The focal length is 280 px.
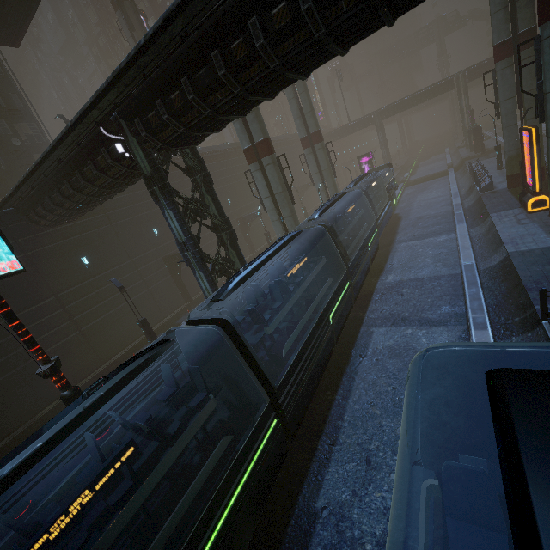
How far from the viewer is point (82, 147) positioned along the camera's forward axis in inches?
455

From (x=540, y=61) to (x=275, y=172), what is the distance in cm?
1362

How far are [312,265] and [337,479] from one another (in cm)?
767

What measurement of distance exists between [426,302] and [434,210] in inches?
701

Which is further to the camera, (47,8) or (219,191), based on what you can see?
(47,8)

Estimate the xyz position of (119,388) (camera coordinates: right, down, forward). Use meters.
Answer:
(-3.17, 2.33, 5.62)

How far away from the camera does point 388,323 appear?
14.1m

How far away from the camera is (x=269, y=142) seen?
61.2 ft

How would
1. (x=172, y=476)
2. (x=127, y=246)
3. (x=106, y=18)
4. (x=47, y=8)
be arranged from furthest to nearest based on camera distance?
(x=47, y=8) > (x=106, y=18) > (x=127, y=246) > (x=172, y=476)

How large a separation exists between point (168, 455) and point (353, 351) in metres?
9.70

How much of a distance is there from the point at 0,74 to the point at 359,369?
41.2 metres

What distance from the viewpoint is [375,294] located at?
680 inches

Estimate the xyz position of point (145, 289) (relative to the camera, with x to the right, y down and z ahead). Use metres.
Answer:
(-11.23, 1.23, 23.88)

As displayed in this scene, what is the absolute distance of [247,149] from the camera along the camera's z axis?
19.3 metres

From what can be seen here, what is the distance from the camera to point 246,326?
32.9ft

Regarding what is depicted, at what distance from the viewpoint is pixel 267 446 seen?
7.47 m

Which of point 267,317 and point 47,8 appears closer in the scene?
point 267,317

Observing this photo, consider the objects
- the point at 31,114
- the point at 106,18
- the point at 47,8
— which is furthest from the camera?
the point at 47,8

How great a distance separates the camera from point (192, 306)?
25281 mm

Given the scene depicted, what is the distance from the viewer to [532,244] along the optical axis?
13.8 metres

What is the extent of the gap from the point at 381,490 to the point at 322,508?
5.61 feet

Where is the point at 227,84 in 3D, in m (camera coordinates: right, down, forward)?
(-1.45, -5.77, 8.34)

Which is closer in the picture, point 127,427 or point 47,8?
point 127,427
